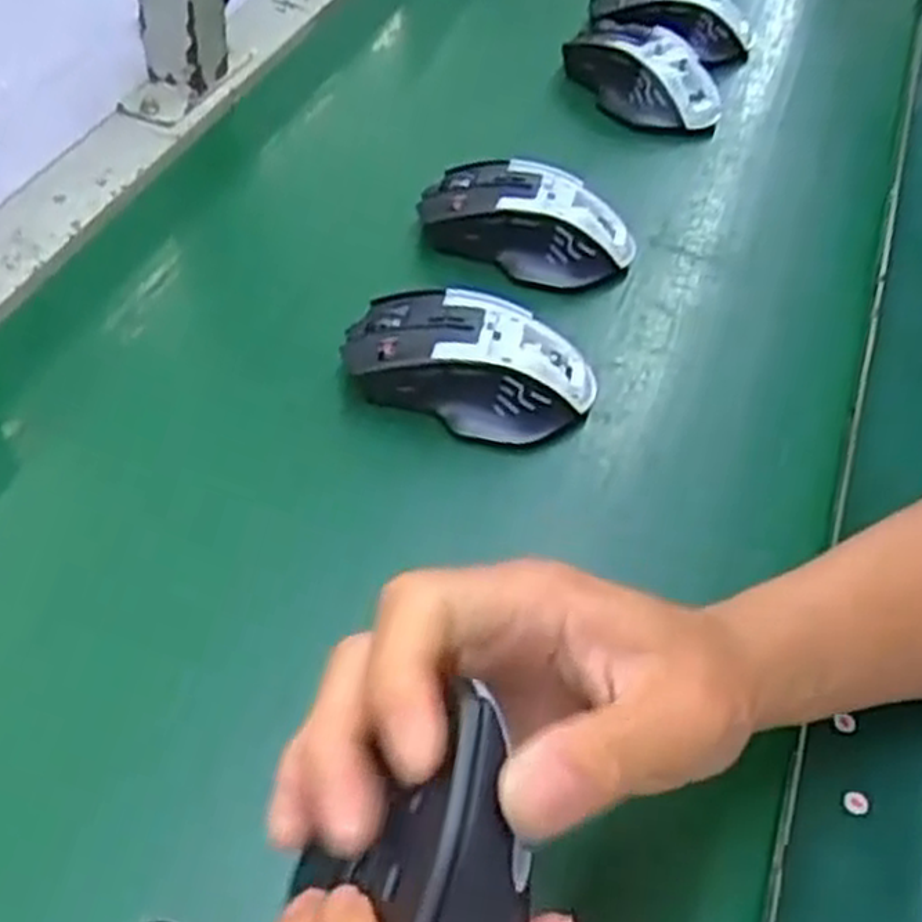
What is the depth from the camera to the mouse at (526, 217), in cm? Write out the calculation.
Opposite edges: (428, 186), (629, 269)
Real span across the line of sight ≈ 11.7 cm
Apparent span = √((629 - 428)² + (269 - 186)²) = 217 px
Focal length ≈ 1030 px
Distance from the camera = focal length · real span / apparent span = 1030 · 11.7 / 217 = 55.5 cm
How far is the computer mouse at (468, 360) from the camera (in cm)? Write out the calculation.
Opposite edges: (355, 321), (588, 414)
Real span across the line of sight ≈ 11.6 cm
Apparent span = √((588 - 355)² + (414 - 321)²) = 251 px
Distance from the camera = focal length · real span / apparent span = 1030 · 11.6 / 251 = 47.6 cm
